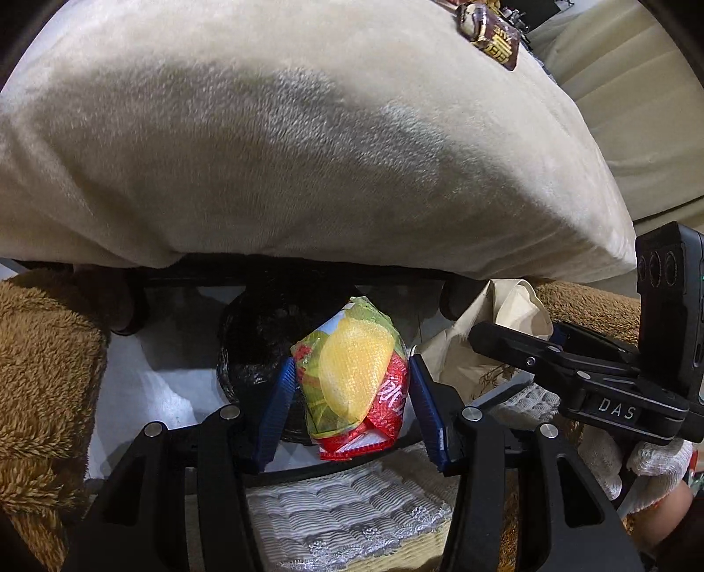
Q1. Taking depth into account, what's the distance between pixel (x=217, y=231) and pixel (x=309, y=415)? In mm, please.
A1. 109

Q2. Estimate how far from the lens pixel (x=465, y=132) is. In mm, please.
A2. 95

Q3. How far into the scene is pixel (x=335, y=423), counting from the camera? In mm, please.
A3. 98

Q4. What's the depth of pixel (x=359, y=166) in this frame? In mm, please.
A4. 100

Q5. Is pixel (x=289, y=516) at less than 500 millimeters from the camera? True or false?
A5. true

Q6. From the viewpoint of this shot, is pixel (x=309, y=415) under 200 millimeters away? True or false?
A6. true

